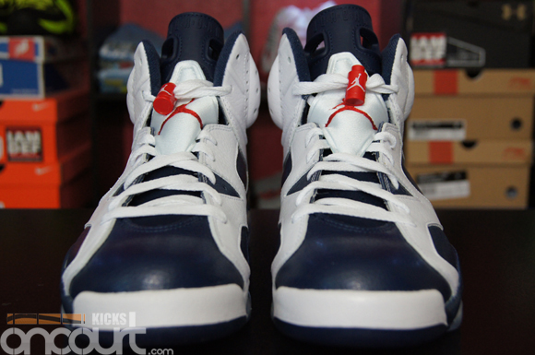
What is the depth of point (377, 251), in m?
0.396
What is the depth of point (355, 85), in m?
0.481
